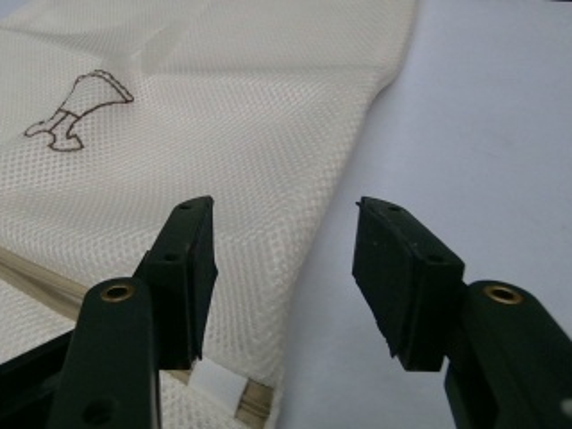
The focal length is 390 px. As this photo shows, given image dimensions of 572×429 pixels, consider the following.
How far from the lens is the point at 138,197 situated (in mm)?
222

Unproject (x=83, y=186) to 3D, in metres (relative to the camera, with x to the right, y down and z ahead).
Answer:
(-0.123, -0.017, 0.224)

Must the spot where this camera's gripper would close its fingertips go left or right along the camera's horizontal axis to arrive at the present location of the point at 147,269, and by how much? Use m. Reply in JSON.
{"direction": "left", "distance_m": 0.025}

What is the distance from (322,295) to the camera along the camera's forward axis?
0.19 metres

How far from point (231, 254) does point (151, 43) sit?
0.720 ft

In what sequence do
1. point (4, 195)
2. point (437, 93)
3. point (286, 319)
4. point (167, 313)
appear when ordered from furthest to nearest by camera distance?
point (437, 93) > point (4, 195) > point (286, 319) > point (167, 313)

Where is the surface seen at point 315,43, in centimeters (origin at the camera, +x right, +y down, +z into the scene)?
(2.2, -13.2, 30.2)

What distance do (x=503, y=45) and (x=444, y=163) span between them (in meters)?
0.13

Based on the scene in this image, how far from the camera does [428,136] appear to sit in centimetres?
24.4

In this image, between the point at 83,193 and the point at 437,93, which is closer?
the point at 83,193

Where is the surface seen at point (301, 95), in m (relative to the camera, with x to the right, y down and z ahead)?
(0.009, -0.076, 0.251)

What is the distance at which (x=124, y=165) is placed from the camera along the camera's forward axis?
23.5 centimetres

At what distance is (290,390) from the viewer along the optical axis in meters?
0.16

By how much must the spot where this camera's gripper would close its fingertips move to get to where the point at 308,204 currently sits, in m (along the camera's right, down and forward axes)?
(0.012, -0.013, 0.080)

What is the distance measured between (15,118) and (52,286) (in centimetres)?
15.4

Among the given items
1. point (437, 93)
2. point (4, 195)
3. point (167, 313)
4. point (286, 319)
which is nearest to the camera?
point (167, 313)

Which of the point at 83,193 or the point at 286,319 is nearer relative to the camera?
the point at 286,319

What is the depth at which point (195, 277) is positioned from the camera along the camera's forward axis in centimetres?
7.7

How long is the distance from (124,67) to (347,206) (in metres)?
0.20

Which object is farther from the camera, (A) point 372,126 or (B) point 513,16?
(B) point 513,16

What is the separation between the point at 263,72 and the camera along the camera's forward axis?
0.27 metres

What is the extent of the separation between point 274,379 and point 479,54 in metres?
0.26

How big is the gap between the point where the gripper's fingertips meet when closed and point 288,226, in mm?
73

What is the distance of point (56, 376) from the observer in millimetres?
63

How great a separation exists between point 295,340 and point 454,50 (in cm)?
23.9

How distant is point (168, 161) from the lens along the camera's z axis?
0.24 metres

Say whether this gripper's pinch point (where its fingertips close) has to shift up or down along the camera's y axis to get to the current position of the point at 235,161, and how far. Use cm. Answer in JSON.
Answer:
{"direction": "up", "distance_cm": 4.1}
